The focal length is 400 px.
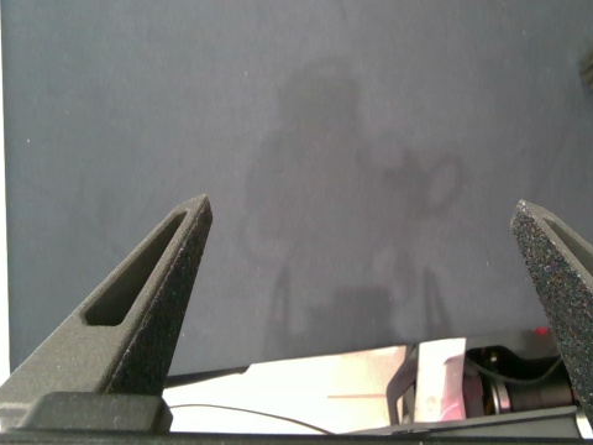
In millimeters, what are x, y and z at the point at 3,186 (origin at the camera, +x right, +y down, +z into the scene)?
(-229, -29, 331)

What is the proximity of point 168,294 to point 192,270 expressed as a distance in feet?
0.063

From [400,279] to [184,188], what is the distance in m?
0.174

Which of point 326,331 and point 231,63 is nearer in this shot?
point 326,331

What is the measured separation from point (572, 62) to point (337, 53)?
175 mm

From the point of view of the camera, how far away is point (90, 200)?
0.318 meters

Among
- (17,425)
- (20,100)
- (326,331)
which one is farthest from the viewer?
(20,100)

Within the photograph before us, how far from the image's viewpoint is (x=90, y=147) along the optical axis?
0.324 m

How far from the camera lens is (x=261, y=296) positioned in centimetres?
29.3

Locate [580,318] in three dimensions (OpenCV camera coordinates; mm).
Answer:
(64, 22, 85)

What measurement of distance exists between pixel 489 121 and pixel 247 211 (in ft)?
0.626

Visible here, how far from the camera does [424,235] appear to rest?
0.924 ft

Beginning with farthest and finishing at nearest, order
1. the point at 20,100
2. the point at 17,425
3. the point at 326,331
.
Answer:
the point at 20,100 > the point at 326,331 > the point at 17,425

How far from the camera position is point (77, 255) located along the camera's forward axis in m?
0.314

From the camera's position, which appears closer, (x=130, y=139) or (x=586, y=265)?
(x=586, y=265)

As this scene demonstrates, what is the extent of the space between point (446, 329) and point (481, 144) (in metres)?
0.136

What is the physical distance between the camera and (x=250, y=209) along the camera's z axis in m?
0.301

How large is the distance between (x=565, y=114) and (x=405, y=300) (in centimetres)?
18.0

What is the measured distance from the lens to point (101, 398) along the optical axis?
0.206ft

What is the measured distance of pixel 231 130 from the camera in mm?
310

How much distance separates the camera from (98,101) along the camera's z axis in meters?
0.328

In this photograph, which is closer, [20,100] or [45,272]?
[45,272]

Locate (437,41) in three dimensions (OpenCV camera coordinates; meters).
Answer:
(0.108, -0.138, 0.296)
